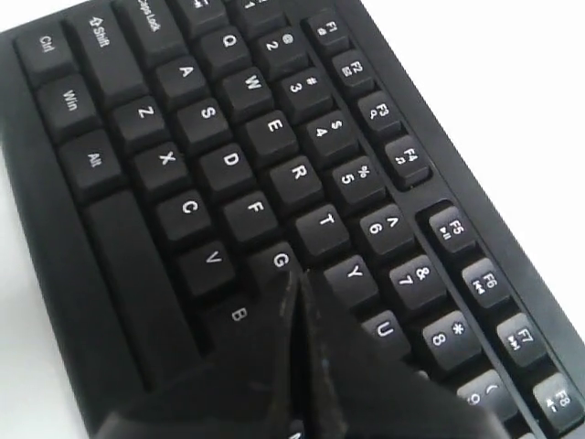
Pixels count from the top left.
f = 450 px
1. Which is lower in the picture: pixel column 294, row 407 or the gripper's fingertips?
Pixel column 294, row 407
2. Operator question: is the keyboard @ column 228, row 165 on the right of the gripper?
No
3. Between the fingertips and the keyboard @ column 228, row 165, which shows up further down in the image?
The fingertips
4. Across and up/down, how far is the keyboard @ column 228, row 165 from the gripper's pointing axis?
Left: 0.9 inches and up: 1.3 inches
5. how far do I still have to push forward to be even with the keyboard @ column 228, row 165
1.7 inches
